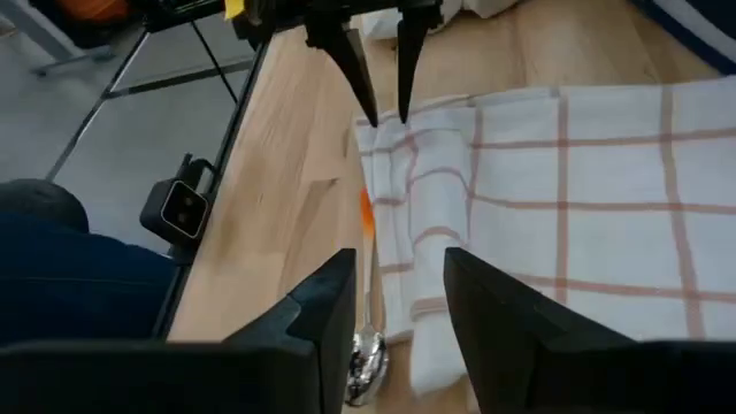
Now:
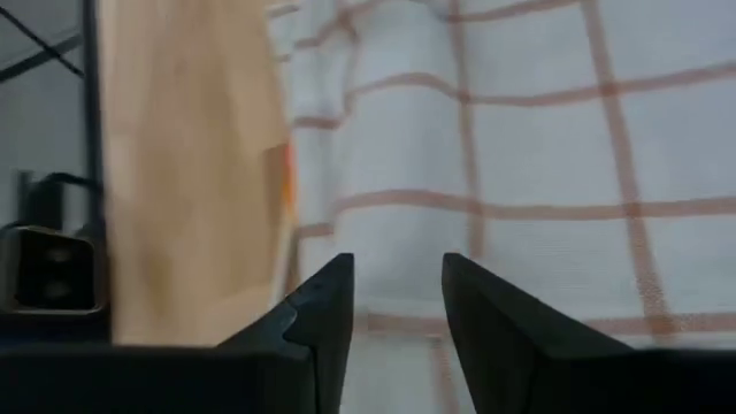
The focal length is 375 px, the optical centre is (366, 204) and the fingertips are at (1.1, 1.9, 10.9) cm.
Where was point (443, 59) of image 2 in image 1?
[465, 168]
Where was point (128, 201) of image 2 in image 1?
[230, 188]
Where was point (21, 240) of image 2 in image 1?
[175, 187]
